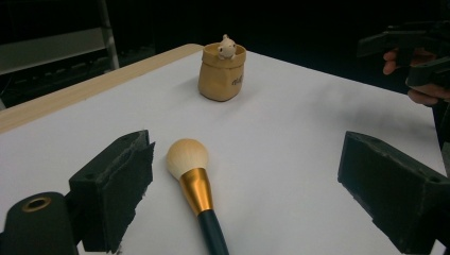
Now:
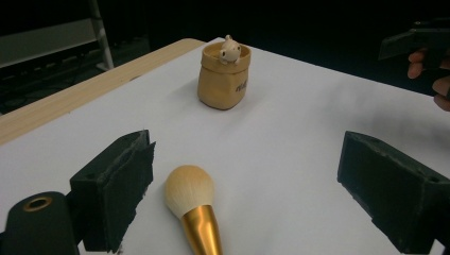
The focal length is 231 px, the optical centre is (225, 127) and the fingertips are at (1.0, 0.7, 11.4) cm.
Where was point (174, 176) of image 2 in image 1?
[175, 146]
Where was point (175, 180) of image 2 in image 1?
[176, 148]
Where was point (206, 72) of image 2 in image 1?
[206, 67]
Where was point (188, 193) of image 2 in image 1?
[186, 158]
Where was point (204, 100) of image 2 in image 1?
[203, 93]
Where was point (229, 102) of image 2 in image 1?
[226, 94]
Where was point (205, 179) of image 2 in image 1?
[201, 148]
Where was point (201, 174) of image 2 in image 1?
[197, 145]
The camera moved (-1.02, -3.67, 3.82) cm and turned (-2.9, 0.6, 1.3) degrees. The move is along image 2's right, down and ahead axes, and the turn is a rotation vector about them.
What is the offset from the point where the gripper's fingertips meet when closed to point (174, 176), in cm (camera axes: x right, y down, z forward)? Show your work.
Match in image 1: (175, 146)
Lens distortion: small
Without the rotation = (175, 146) rotated by (2.9, -0.6, -1.3) degrees = (173, 135)
Disparity in y = 135 - 176 = -41 px
Pixels from centre = 135 - 127 = 8 px
Depth = (focal length · move down - pixels from centre · move ahead) / disparity = (231 · (-3.67) - 8 · 3.82) / (-41) = (-847.77 - 30.56) / (-41) = -878.33 / (-41) = 21.4 cm
Right of the camera = (x - centre x) · depth / focal length = (174 - 225) · 21.4 / 231 = -4.7 cm
Down from the camera = (y - centre y) · depth / focal length = (176 - 127) · 21.4 / 231 = 4.5 cm
Offset = (right, down, depth) - fingertips = (-4.7, 4.5, 21.4) - (1.0, 0.7, 11.4) = (-5.7, 3.8, 10.0) cm
Between the fingers? no
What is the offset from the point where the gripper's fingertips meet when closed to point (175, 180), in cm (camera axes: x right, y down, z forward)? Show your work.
Match in image 1: (176, 148)
Lens distortion: small
Without the rotation = (176, 148) rotated by (2.9, -0.6, -1.3) degrees = (174, 137)
Disparity in y = 137 - 180 = -43 px
Pixels from centre = 137 - 127 = 10 px
Depth = (focal length · move down - pixels from centre · move ahead) / disparity = (231 · (-3.67) - 10 · 3.82) / (-43) = (-847.77 - 38.2) / (-43) = -885.97 / (-43) = 20.6 cm
Right of the camera = (x - centre x) · depth / focal length = (175 - 225) · 20.6 / 231 = -4.5 cm
Down from the camera = (y - centre y) · depth / focal length = (180 - 127) · 20.6 / 231 = 4.7 cm
Offset = (right, down, depth) - fingertips = (-4.5, 4.7, 20.6) - (1.0, 0.7, 11.4) = (-5.5, 4.0, 9.2) cm
Between the fingers? no
